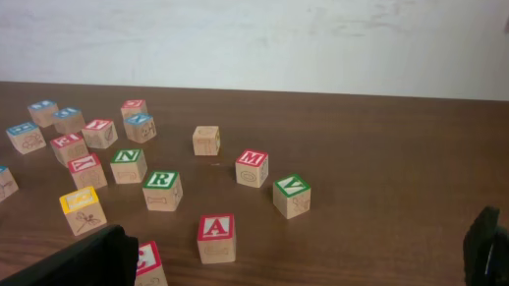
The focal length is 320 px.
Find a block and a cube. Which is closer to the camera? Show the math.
Block: at (215, 233), depth ~ 27.7 cm
Cube: at (253, 162), depth ~ 36.8 cm
Comparison: 27.7 < 36.8
Closer to the camera: block
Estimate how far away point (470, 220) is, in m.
0.334
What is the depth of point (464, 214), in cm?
34.1
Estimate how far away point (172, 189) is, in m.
0.334
